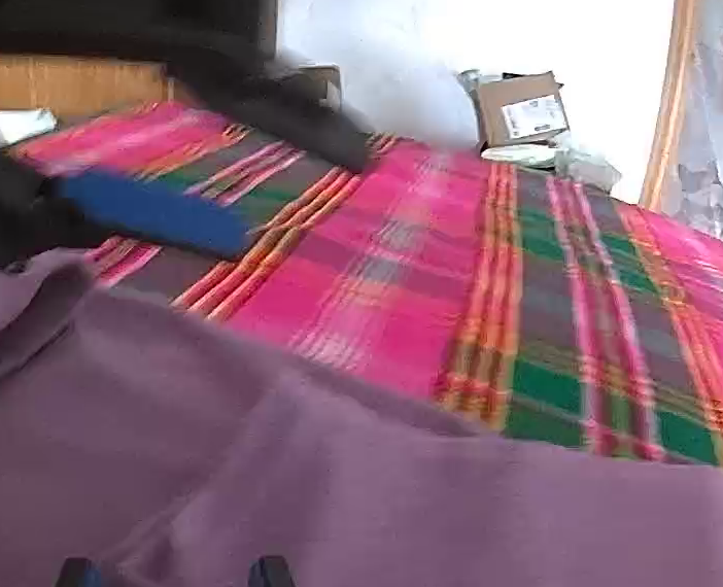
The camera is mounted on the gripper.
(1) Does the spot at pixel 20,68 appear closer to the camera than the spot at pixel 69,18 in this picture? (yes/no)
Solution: no
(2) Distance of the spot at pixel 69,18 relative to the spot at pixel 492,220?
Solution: about 0.444 metres
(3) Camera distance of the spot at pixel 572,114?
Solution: about 1.461 metres
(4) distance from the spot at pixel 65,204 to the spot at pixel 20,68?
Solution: about 1.197 metres
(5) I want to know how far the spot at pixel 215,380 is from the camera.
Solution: about 0.225 metres
